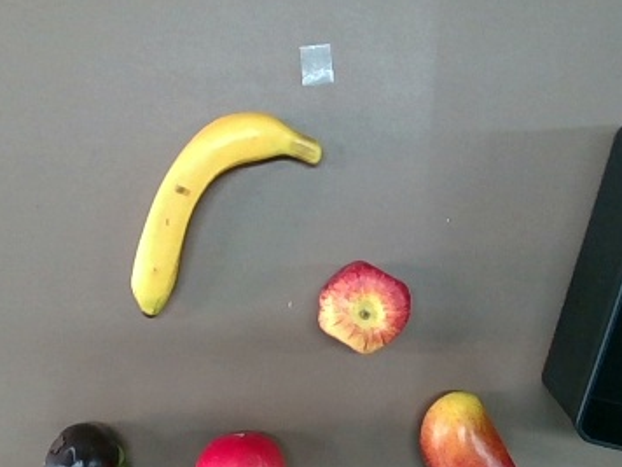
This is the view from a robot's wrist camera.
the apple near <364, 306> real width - 2.5 in
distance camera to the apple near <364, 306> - 19.4 in
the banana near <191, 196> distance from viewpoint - 20.2 in
